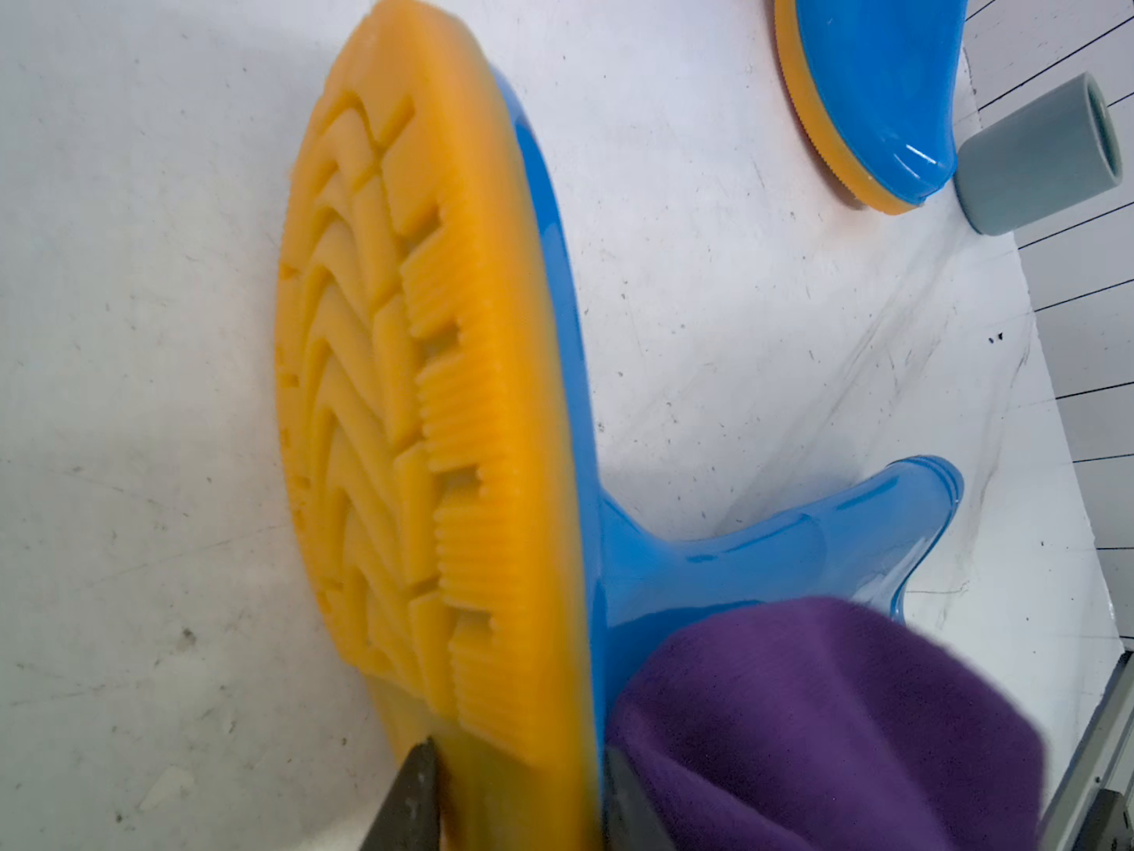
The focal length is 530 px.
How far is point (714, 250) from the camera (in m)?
0.225
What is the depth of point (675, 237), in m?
0.213
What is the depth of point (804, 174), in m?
0.277
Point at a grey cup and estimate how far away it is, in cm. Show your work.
Pixel: (1039, 153)
Opposite edges: (1015, 111), (1057, 212)
Size in the image = sqrt((1057 - 1015)^2 + (212 - 111)^2) = 109 px
Actual size: about 7.3 cm
Distance = focal length * actual size / size in the image = 530 * 7.3 / 109 = 35.5 cm
